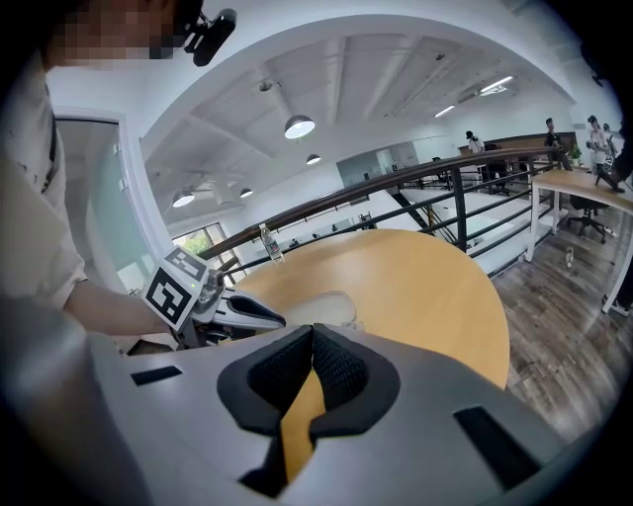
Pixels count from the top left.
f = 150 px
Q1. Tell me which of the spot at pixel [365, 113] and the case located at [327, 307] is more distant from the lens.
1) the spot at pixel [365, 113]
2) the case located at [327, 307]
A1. 1

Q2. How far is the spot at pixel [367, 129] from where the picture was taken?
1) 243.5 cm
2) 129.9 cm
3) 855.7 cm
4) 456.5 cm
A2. 4

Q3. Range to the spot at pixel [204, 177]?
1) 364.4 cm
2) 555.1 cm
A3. 1

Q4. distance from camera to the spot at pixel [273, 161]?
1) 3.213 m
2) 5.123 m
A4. 2

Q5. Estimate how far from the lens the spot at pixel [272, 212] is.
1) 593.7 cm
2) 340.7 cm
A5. 1

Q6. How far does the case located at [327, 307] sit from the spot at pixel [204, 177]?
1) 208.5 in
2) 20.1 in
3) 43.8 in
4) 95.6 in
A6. 1

